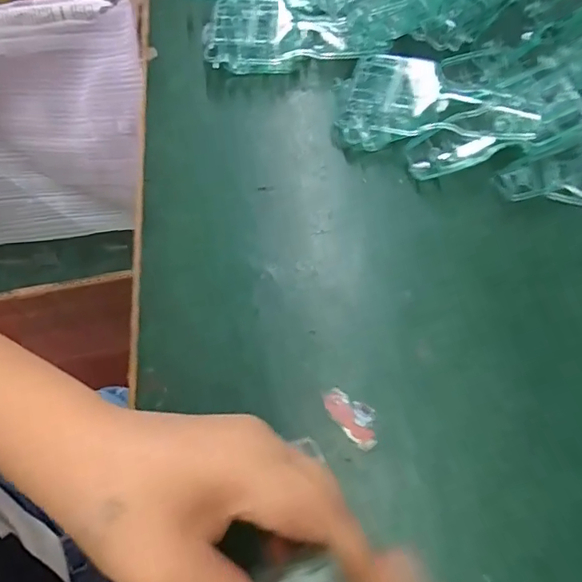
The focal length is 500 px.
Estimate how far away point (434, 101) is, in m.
0.319
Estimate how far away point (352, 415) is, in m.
0.276
